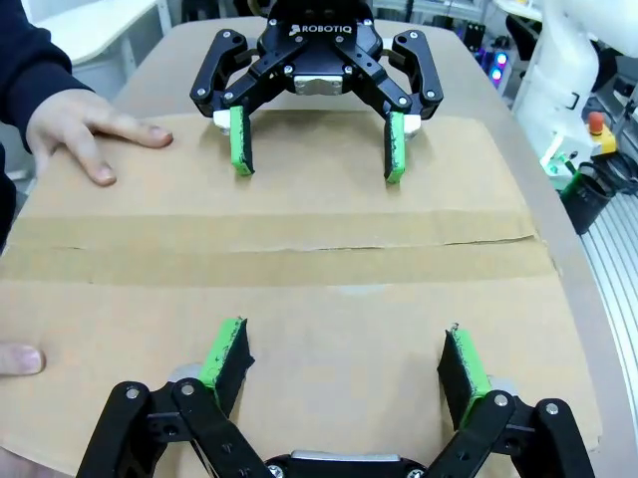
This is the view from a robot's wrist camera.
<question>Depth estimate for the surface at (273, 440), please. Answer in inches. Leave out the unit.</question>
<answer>5.2</answer>
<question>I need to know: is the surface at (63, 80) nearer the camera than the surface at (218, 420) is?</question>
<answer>nope</answer>
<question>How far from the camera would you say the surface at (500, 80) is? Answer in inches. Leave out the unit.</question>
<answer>68.9</answer>
